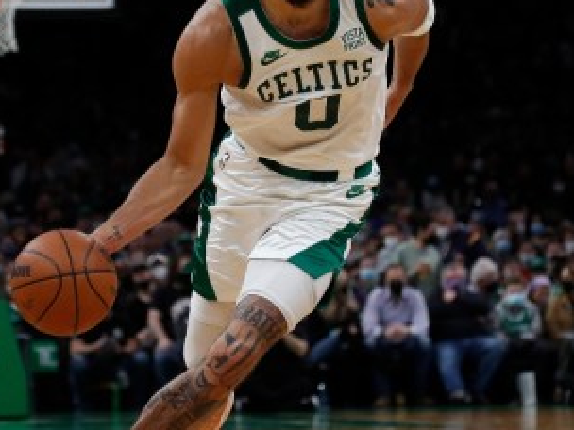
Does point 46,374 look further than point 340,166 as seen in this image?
Yes

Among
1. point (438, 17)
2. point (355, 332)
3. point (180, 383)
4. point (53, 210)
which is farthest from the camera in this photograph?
point (438, 17)

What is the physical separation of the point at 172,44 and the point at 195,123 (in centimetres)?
2273

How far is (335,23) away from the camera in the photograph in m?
6.83

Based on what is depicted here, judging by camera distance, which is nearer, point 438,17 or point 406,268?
point 406,268

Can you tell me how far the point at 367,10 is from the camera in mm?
6890

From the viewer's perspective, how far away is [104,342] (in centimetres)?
1716

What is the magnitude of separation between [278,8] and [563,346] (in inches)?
450

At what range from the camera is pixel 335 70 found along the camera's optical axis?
270 inches

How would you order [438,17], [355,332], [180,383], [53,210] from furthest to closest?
[438,17], [53,210], [355,332], [180,383]

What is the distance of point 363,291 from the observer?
17982 mm

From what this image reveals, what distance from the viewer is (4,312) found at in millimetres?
16014

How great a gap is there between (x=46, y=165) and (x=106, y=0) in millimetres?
10131

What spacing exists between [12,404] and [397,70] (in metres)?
9.19

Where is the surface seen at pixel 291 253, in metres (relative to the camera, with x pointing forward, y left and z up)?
(6.74, -0.02, -0.13)

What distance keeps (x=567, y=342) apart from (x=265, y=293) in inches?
452

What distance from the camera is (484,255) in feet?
62.2

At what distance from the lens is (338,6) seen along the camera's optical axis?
22.5ft

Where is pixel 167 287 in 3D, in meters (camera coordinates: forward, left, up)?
(17.36, 1.05, -0.64)

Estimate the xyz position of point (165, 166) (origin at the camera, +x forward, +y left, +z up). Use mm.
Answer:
(6867, 424, 168)

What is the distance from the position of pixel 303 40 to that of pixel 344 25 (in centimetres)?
17

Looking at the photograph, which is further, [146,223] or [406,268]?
[406,268]

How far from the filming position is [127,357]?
17.2 m
